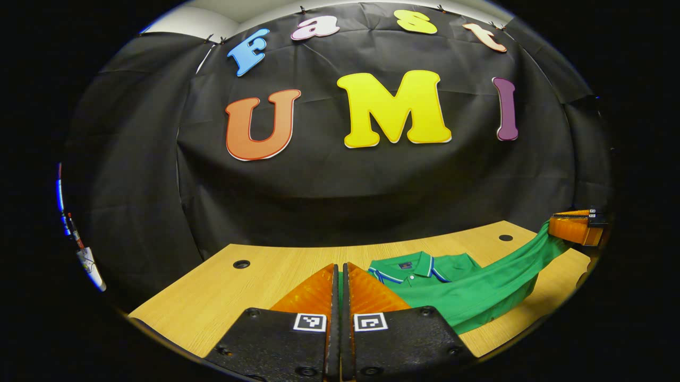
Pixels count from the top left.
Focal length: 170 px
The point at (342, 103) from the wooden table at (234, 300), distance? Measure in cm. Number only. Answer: 67.6
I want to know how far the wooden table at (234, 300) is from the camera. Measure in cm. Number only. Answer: 24.8
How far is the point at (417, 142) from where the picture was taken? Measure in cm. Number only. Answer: 44.9
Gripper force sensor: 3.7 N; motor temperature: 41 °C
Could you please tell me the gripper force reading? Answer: It is 3.7 N.
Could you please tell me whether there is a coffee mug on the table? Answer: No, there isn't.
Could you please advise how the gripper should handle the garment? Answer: Pinch an edge gently and avoid yanking.
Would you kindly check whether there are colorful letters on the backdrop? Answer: Yes, there are colorful letters on the backdrop.
